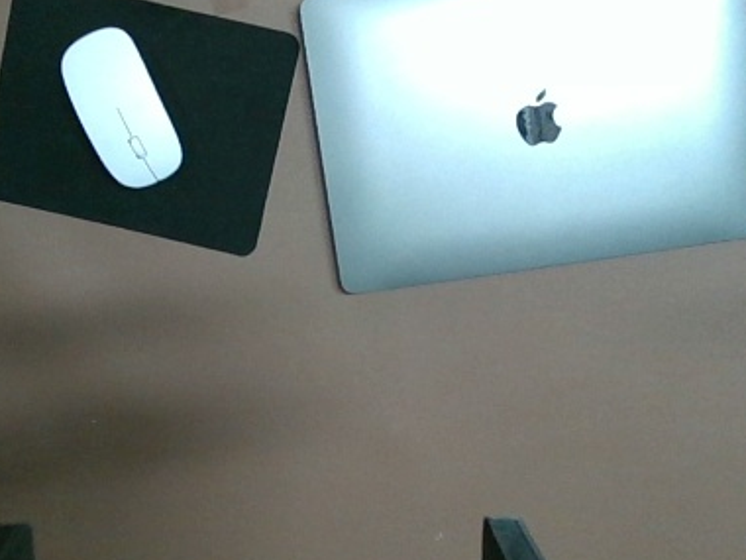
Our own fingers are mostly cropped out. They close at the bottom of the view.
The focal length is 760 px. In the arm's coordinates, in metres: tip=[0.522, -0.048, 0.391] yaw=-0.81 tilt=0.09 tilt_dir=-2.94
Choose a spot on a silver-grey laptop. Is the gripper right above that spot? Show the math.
Silver-grey laptop: at (546, 112)
Where the gripper would land: (322, 247)
Error right in the image ≈ 0.157 m
Error up in the image ≈ 0.094 m
Image right, in the arm's axes = (cos(yaw), sin(yaw)) = (cos(-0.81), sin(-0.81)) = (0.689, -0.724)
Image up, in the arm's axes = (-sin(yaw), cos(yaw)) = (0.724, 0.689)
Move = error right × image right + error up × image up = 0.157 × (0.689, -0.724) + 0.094 × (0.724, 0.689) = (0.176, -0.049) m
New position = tip + move = (0.522, -0.048) + (0.176, -0.049) = (0.698, -0.097) m
Distance to move = √(0.176² + (-0.049)²) = 0.183 m
Lined up (within 0.02 m)? 0.183 ≥ 0.02, so no
